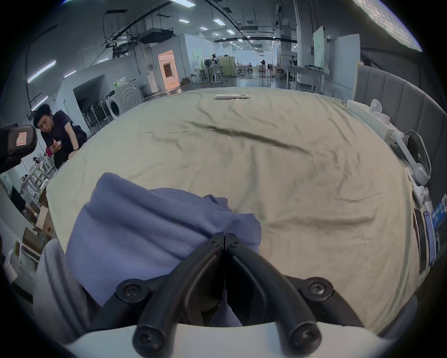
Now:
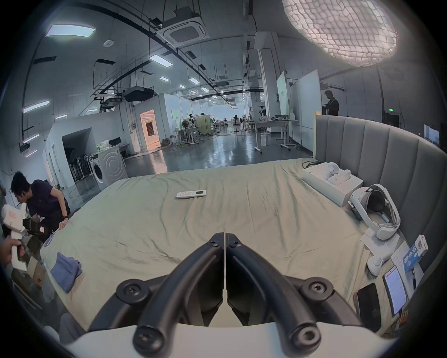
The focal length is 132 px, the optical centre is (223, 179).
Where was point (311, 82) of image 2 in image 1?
[351, 43]
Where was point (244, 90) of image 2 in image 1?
[274, 38]
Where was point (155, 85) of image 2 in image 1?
[174, 26]
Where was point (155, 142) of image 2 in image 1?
[174, 83]
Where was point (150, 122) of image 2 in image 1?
[168, 64]
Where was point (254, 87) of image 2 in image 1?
[286, 37]
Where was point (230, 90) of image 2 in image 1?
[258, 35]
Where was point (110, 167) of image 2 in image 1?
[127, 102]
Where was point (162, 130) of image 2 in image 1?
[182, 69]
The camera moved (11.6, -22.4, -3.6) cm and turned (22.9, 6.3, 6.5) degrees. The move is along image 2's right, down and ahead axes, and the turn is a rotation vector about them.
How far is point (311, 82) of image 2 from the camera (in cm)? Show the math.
In image 1: (351, 43)
Lens distortion: too large to triangulate
Estimated depth: about 182.9 cm
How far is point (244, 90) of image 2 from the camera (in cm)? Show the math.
In image 1: (274, 38)
Lens distortion: too large to triangulate
Estimated depth: about 590.3 cm
